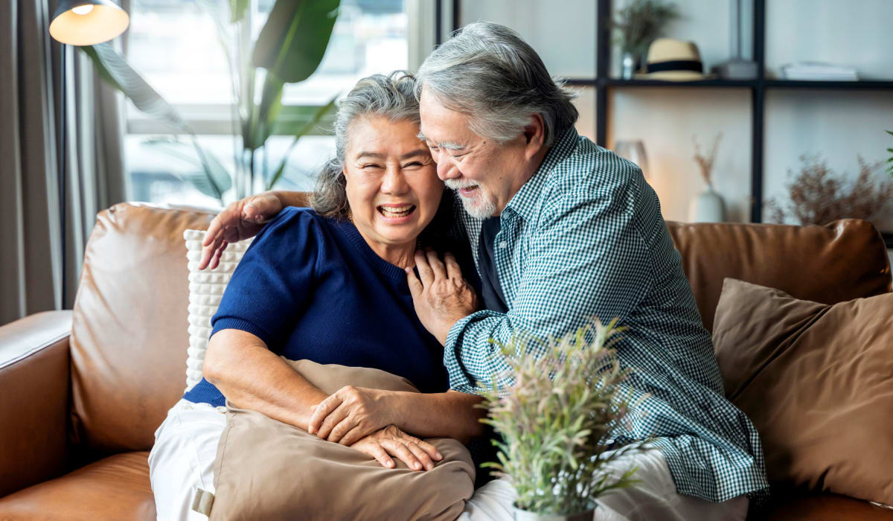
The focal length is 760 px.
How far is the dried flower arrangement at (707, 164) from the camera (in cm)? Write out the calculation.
Edge pixels: (719, 132), (708, 188)
Actual span ≈ 29.5 cm
Apparent span = √((719 - 708)² + (188 - 132)²) = 57 px
Distance = focal length · actual span / apparent span = 760 · 29.5 / 57 = 393.3 cm
